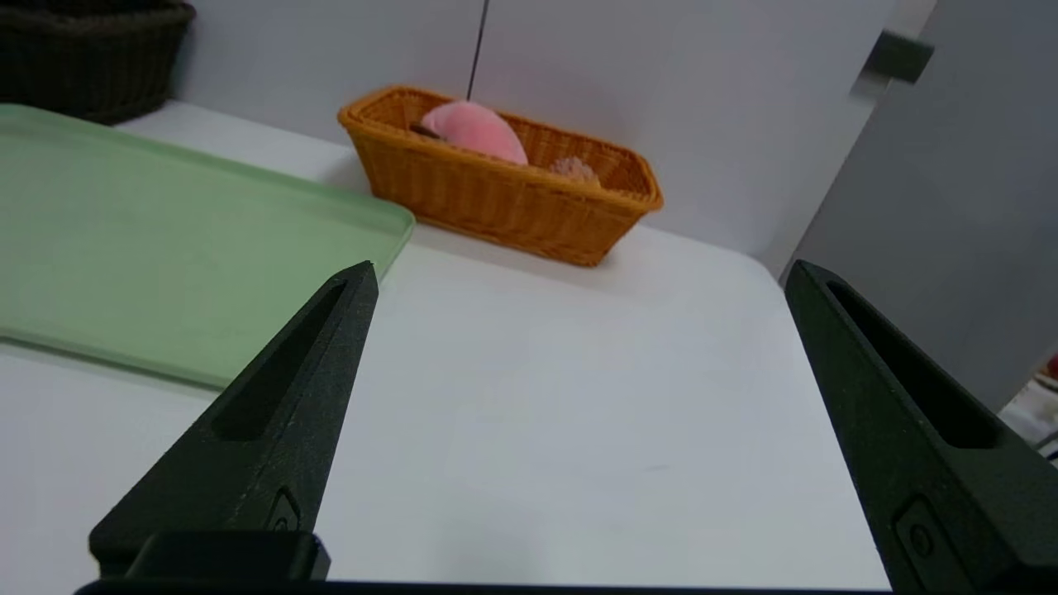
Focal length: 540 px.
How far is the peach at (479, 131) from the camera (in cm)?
52.9
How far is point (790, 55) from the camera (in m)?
0.570
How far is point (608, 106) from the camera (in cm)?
60.3
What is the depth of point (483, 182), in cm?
46.3
